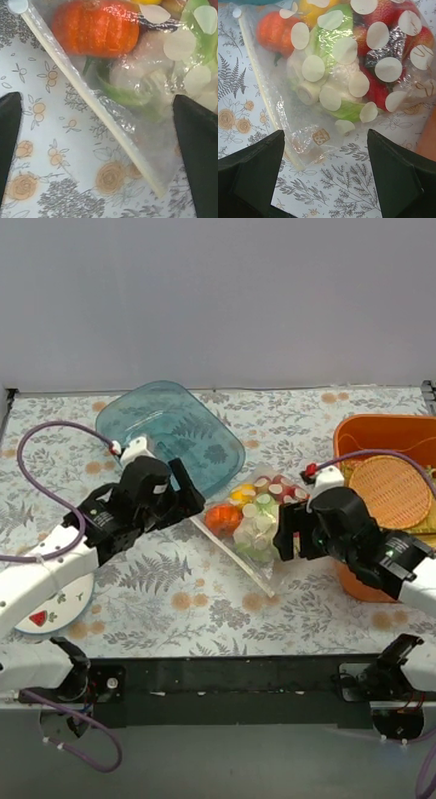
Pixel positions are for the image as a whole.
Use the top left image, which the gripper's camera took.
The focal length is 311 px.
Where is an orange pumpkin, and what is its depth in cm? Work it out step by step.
Position in the image: (95, 27)
Endpoints: (52, 20), (139, 29)
Span in the image = √((139 - 52)² + (29 - 20)²) = 87 px
Physical span ≈ 7.6 cm
Depth = focal length · physical span / span in the image = 311 · 7.6 / 87 = 27.2 cm
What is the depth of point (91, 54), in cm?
27.3
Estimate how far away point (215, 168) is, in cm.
9.6
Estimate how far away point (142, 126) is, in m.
0.310
